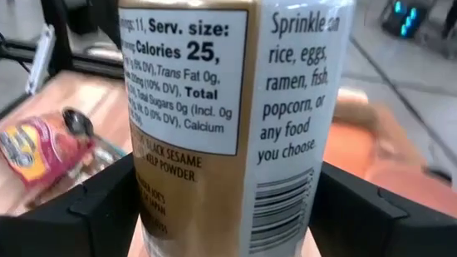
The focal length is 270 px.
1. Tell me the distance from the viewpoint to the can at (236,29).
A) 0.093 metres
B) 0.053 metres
B
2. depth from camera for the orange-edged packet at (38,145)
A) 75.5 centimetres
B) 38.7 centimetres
B
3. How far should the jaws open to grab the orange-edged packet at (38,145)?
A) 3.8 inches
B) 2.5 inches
A
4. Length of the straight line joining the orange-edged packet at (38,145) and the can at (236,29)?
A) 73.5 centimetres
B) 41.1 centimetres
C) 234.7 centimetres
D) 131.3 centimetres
B
